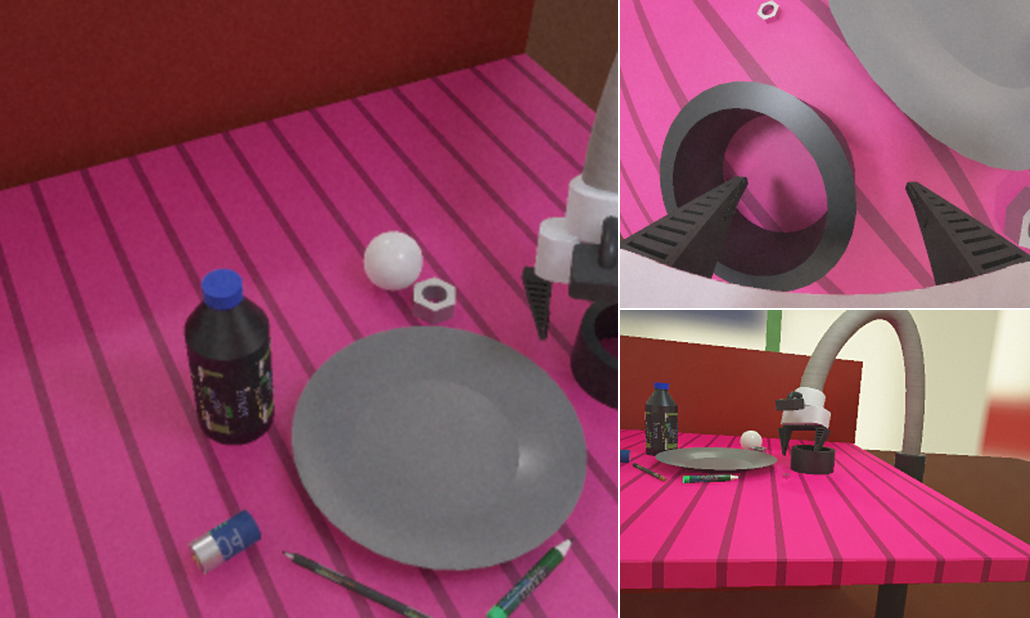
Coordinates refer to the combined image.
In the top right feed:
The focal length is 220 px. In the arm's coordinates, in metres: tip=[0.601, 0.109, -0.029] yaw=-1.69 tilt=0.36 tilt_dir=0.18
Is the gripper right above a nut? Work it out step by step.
Nut: at (769, 8)
Where the gripper would land: (831, 173)
Gap right in the picture: about -0.044 m
Gap up in the picture: about 0.105 m
Picture right, in the arm's axes = (cos(yaw), sin(yaw)) = (cos(-1.69), sin(-1.69)) = (-0.119, -0.993)
Picture up, in the arm's axes = (-sin(yaw), cos(yaw)) = (0.993, -0.119)
Move = gap right * picture right + gap up * picture up = -0.044 * (-0.119, -0.993) + 0.105 * (0.993, -0.119) = (0.110, 0.031) m
Target = tip + move = (0.601, 0.109) + (0.110, 0.031) = (0.711, 0.140) m
Length of the move = sqrt(0.110^2 + 0.031^2) = 0.114 m
Lined up (within 0.02 m)? 0.114 >= 0.02, so no
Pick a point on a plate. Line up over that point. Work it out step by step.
Plate: at (964, 28)
Where the gripper would land: (831, 173)
Gap right in the picture: about 0.081 m
Gap up in the picture: about 0.094 m
Picture right, in the arm's axes = (cos(yaw), sin(yaw)) = (cos(-1.69), sin(-1.69)) = (-0.119, -0.993)
Picture up, in the arm's axes = (-sin(yaw), cos(yaw)) = (0.993, -0.119)
Move = gap right * picture right + gap up * picture up = 0.081 * (-0.119, -0.993) + 0.094 * (0.993, -0.119) = (0.084, -0.092) m
Target = tip + move = (0.601, 0.109) + (0.084, -0.092) = (0.685, 0.017) m
Length of the move = sqrt(0.084^2 + (-0.092)^2) = 0.125 m
Lined up already (within 0.02 m)? 0.125 >= 0.02, so no
